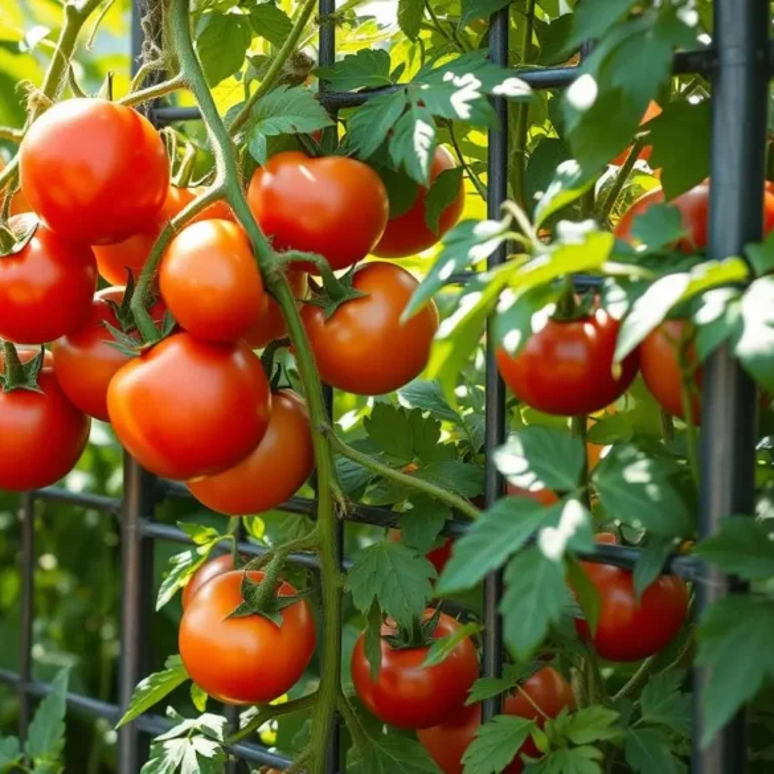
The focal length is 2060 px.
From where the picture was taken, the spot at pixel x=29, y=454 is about 1007mm away.
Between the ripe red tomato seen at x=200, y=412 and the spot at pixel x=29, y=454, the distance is 160mm.
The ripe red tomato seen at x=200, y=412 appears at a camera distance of 869mm.
